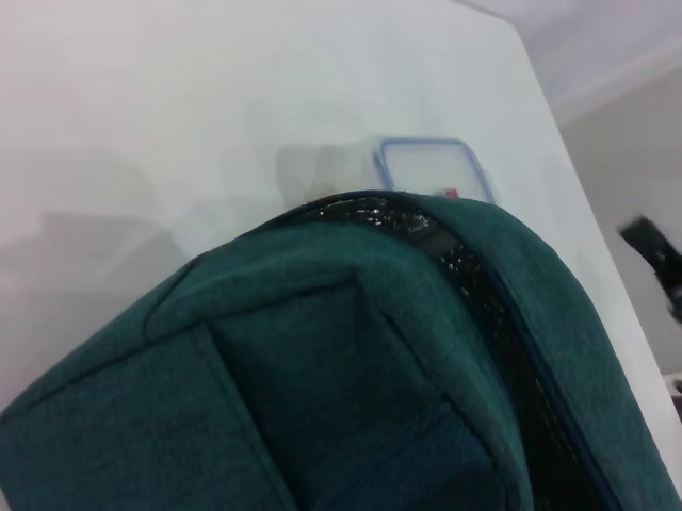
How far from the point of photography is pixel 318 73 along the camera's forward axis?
1.525 feet

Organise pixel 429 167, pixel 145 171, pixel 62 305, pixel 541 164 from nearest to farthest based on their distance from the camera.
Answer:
pixel 62 305, pixel 145 171, pixel 429 167, pixel 541 164

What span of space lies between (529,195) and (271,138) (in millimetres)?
362

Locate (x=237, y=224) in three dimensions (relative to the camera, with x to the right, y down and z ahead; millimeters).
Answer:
(-54, -19, 359)

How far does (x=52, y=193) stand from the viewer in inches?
11.21

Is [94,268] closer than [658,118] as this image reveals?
Yes

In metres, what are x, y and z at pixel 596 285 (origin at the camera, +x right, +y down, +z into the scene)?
(0.289, 0.030, 0.721)

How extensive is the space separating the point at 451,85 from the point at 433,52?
0.115ft

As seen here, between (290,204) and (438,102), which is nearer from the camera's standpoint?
(290,204)

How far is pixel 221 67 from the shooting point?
0.391 meters

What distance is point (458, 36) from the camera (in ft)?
2.196

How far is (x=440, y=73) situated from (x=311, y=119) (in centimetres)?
22.0

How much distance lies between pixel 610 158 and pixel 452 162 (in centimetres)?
111.1

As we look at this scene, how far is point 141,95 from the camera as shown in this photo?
1.112ft

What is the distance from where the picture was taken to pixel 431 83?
0.591 metres

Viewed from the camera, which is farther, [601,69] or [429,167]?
[601,69]

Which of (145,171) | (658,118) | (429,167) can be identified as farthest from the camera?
(658,118)

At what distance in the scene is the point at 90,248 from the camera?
0.289 meters

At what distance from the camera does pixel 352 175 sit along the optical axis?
1.495 ft

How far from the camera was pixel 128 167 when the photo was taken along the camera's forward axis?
31.8 centimetres

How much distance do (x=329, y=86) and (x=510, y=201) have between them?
251mm

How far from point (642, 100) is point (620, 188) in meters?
0.202

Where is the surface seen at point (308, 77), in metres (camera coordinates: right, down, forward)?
(-0.018, -0.127, 0.454)
